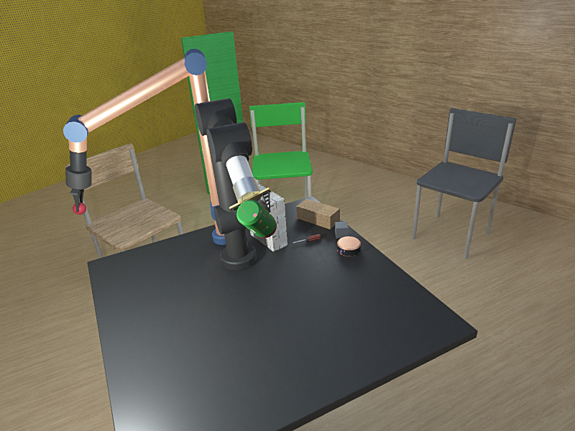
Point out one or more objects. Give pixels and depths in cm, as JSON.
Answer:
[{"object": "jar", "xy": [256, 218], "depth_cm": 105.4}, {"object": "cube", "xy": [341, 229], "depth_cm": 162.2}, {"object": "can", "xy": [348, 246], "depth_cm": 153.2}, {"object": "box", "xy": [318, 213], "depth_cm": 170.1}]

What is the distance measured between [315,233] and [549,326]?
1549 mm

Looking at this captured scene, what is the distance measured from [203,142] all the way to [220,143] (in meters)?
0.297

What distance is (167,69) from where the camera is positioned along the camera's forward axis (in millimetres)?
1322

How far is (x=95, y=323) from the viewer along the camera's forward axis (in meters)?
2.547

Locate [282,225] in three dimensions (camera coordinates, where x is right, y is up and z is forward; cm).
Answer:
(-2.0, -3.8, 156.5)

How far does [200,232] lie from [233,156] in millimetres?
635

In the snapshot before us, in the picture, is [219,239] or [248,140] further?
[219,239]

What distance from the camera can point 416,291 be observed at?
53.70 inches

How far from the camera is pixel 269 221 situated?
3.636ft

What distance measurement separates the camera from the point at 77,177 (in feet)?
4.578

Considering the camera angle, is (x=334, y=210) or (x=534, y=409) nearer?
(x=334, y=210)

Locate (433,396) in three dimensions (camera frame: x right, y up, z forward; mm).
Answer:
(679, -842, 2004)

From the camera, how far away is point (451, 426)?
187.6cm

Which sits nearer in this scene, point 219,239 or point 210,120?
point 210,120

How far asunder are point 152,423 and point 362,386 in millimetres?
513

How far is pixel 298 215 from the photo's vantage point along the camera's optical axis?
1771 mm

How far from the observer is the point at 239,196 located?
1129mm
